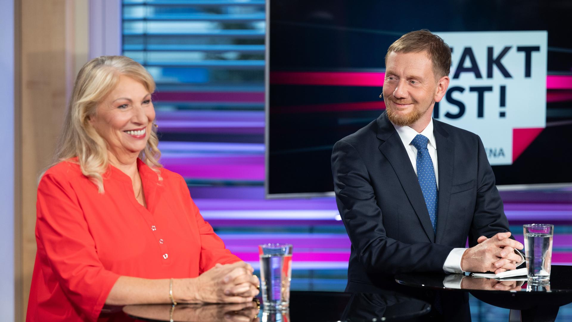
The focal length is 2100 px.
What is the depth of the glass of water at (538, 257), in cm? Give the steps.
Edges: (538, 223), (538, 283)
True span ≈ 14.9 cm
Apparent span = 283 − 223 = 60 px
Depth = focal length × true span ÷ apparent span = 2100 × 14.9 ÷ 60 = 521.5 cm
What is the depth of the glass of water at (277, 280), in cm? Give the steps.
Edges: (275, 243), (275, 309)
True span ≈ 15.6 cm
Apparent span = 309 − 243 = 66 px
Depth = focal length × true span ÷ apparent span = 2100 × 15.6 ÷ 66 = 496.4 cm
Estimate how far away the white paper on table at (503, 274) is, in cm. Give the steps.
Edges: (472, 276), (527, 270)
True span ≈ 14.1 cm
Apparent span = √((527 − 472)² + (276 − 270)²) = 55 px
Depth = focal length × true span ÷ apparent span = 2100 × 14.1 ÷ 55 = 538.4 cm
